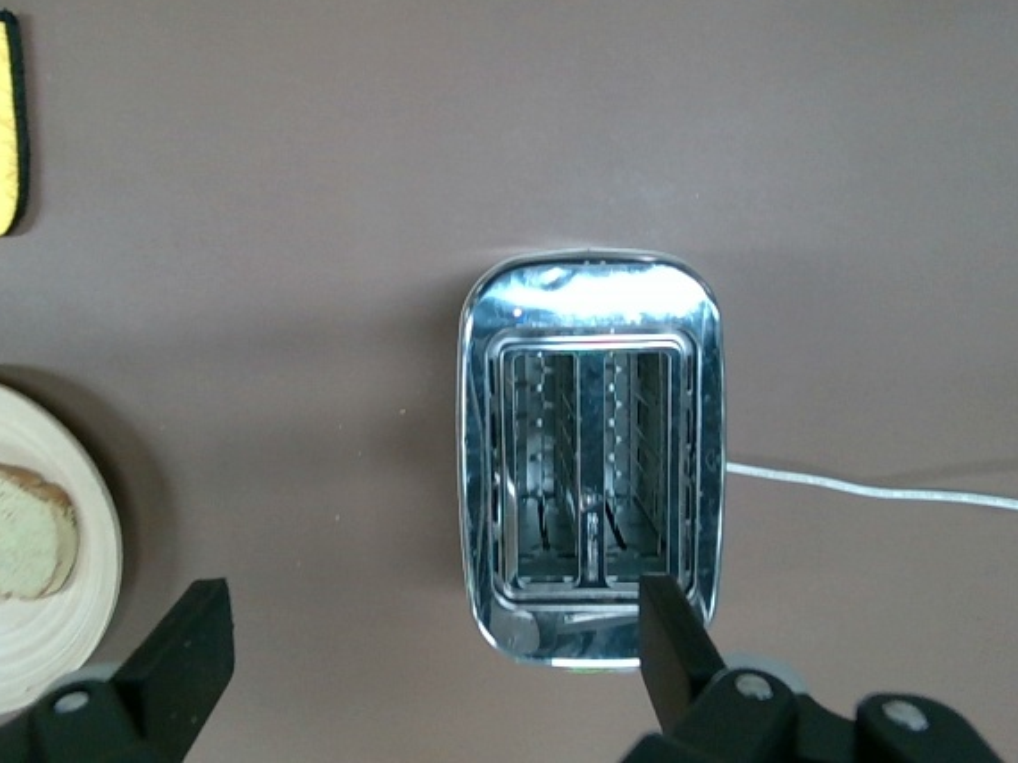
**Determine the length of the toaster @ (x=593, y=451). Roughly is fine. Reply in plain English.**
My estimate is 247 mm.

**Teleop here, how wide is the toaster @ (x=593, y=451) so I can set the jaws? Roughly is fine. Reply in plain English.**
My estimate is 154 mm.

